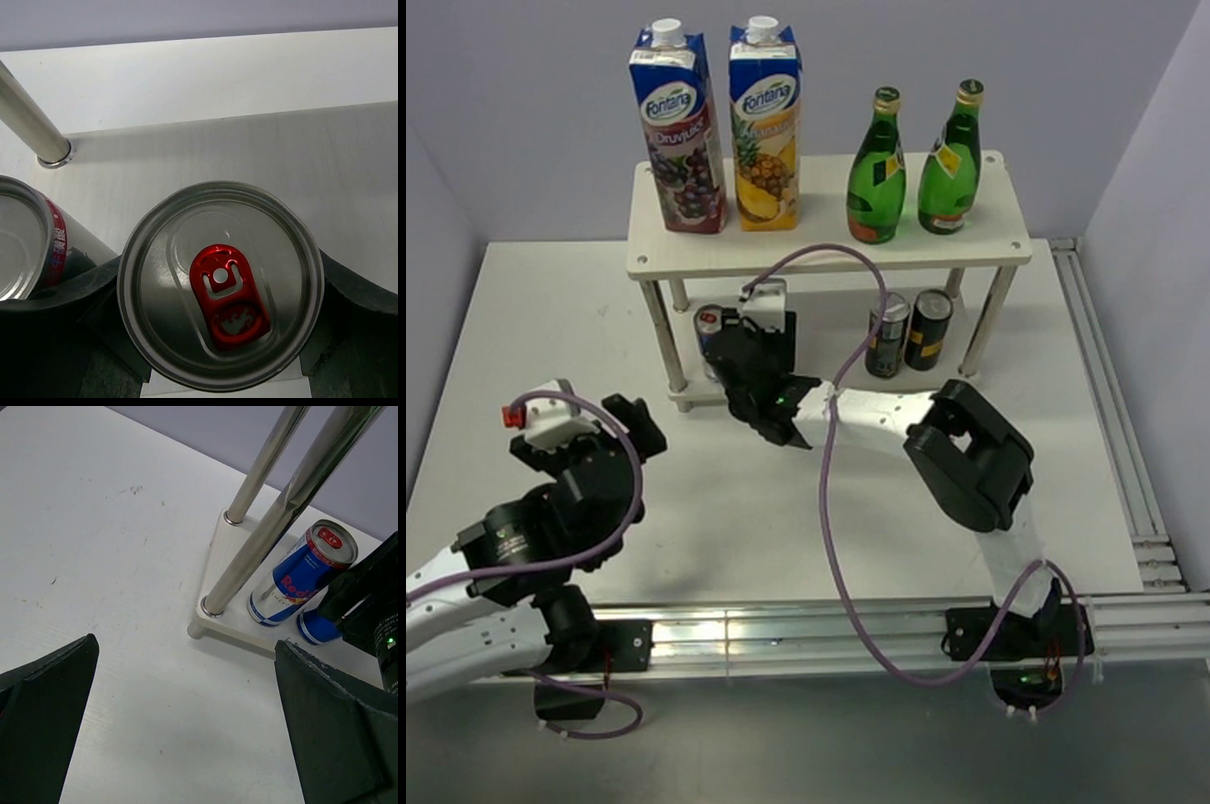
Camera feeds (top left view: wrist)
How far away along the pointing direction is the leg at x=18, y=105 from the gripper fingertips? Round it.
around 10 centimetres
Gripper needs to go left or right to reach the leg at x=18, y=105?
left
